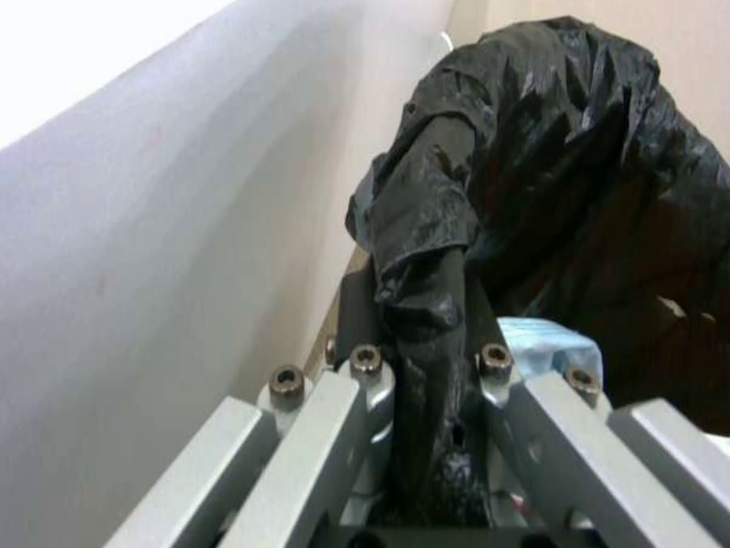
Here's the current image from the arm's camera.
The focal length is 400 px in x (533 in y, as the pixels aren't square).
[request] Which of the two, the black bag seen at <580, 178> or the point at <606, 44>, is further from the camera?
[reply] the black bag seen at <580, 178>
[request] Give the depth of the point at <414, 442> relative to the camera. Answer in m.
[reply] ~0.093 m
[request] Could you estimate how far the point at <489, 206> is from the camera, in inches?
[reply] ~6.4 in
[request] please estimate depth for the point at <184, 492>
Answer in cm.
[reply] ~6.8 cm
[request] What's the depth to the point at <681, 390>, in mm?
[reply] ~199 mm
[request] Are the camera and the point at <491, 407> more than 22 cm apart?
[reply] no
